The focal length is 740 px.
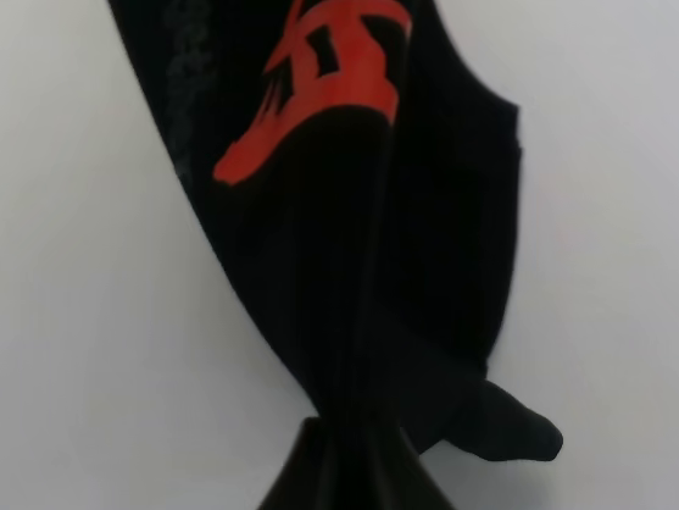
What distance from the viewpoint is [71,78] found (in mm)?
326

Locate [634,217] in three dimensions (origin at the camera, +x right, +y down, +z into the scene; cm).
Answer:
(13.5, -1.7, 34.5)

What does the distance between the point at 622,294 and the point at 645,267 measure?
1.6cm

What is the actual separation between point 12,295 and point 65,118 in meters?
0.08

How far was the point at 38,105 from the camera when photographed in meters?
0.33

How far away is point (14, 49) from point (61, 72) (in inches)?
0.86

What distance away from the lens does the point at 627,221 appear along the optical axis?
1.132 feet

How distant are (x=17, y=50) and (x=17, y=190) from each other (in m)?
0.06

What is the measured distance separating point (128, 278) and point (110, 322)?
2.1cm

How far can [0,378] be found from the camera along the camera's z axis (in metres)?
0.32

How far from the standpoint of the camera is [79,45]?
12.78 inches

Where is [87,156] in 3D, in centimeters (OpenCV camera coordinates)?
(-11.2, -4.4, 33.1)

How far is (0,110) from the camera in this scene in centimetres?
32.5

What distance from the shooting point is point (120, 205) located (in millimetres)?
331

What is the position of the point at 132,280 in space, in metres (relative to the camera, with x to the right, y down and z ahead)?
(-0.093, 0.011, 0.332)

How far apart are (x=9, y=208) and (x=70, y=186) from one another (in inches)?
1.11

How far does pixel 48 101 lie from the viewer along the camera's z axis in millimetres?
327

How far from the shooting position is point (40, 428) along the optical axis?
324 millimetres
